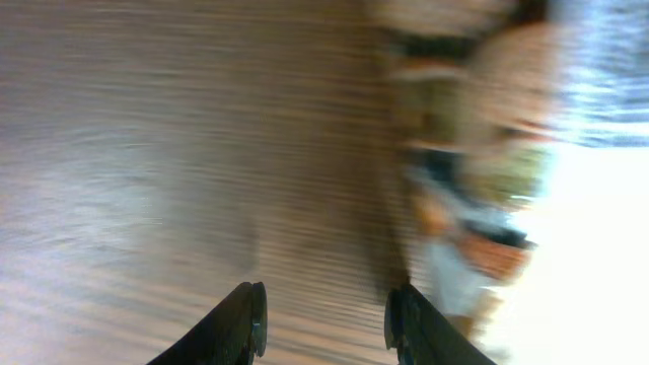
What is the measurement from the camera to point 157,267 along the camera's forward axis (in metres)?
0.115

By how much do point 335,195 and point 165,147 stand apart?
51 mm

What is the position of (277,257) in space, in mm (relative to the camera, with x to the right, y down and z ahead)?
(-14, 23, 102)

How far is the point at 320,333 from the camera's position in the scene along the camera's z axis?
0.110 meters

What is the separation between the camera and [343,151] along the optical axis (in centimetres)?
8.5

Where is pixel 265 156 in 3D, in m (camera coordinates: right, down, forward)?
(-0.015, -0.007, 0.090)

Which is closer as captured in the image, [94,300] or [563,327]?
[563,327]

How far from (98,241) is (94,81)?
0.187ft

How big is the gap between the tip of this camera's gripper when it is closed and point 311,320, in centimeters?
1.9

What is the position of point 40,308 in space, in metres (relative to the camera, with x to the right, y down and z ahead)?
(-0.120, 0.054, 0.139)

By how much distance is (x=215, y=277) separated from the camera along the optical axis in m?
0.111

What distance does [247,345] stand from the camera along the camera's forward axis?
88mm

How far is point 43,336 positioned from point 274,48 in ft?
0.544

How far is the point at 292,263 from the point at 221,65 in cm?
6.0

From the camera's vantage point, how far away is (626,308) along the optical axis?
0.085m

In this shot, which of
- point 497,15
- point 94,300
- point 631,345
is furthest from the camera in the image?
point 94,300

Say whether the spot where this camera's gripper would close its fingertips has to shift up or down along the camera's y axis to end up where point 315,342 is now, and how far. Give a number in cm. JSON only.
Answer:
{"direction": "down", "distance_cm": 2.0}

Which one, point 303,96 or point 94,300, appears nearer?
point 303,96

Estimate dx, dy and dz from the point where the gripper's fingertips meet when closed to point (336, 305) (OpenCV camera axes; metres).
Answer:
(0.005, 0.005, 0.010)

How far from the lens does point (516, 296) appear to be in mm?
90

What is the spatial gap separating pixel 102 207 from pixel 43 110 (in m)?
0.034

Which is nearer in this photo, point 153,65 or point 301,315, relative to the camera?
point 153,65

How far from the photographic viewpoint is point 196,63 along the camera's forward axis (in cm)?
8.4

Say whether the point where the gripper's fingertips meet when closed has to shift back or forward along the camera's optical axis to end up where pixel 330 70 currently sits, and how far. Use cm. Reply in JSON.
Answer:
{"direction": "back", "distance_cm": 1.7}

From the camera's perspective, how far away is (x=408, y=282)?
0.096m

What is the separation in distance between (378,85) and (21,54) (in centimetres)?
10.1

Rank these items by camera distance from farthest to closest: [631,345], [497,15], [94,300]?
[94,300] > [631,345] > [497,15]
